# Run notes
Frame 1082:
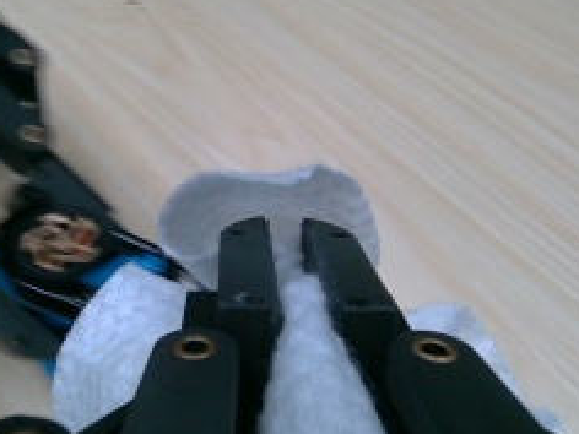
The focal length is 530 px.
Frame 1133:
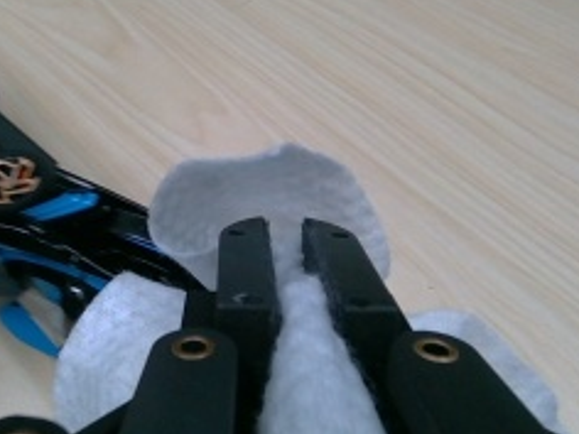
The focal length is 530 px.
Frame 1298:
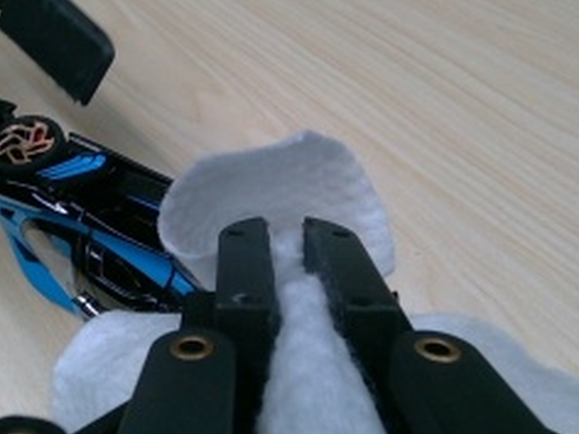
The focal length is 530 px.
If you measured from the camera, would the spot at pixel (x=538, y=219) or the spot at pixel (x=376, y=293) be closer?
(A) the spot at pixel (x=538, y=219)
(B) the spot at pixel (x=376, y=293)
B
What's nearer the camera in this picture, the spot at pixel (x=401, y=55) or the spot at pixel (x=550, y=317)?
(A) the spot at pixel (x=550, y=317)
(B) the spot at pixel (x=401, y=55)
A
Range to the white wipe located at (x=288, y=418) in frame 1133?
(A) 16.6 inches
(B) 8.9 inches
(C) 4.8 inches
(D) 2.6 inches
D
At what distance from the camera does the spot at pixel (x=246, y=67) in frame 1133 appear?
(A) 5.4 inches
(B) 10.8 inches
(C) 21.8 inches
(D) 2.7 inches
B
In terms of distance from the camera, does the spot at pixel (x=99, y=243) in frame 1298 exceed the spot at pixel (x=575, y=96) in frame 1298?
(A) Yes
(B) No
B
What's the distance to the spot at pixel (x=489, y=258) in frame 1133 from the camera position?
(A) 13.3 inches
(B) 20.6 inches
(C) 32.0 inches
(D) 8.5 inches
D
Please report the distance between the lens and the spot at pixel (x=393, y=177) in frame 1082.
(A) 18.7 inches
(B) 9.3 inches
B
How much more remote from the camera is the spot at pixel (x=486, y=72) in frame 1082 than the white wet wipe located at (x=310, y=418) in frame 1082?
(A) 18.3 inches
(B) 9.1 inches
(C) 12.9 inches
B
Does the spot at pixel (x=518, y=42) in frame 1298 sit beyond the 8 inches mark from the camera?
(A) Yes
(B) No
A
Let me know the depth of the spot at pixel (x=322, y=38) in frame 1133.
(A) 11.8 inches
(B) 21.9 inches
A
